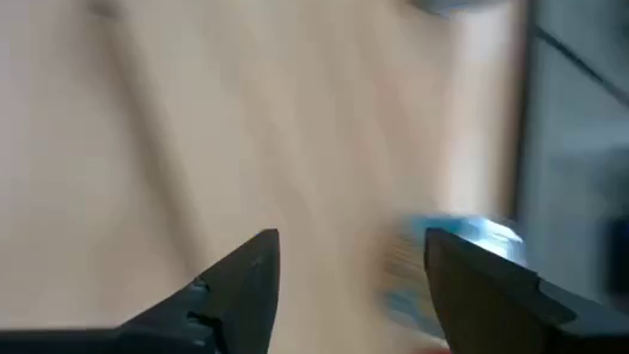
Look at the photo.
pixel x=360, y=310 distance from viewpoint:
269 millimetres
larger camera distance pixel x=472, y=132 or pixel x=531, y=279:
Pixel x=472, y=132
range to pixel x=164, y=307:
63 millimetres
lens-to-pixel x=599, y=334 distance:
51 millimetres
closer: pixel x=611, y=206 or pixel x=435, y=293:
Pixel x=435, y=293
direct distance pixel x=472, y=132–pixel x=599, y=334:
389 millimetres
